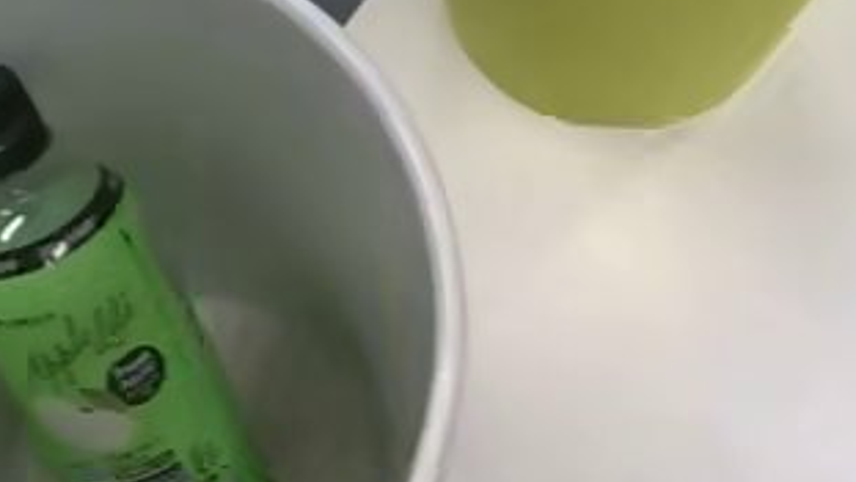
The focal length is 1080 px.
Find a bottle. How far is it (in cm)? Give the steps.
Location: (108, 375)
Endpoints: (4, 382), (177, 292)
Span in pixels = √((177 - 4)² + (382 - 292)²) = 195 px
Physical span ≈ 5.8 cm
Distance = focal length · physical span / span in pixels = 1080 · 5.8 / 195 = 32.1 cm
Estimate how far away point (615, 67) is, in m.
0.422
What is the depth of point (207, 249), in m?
0.415
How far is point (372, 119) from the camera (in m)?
0.245
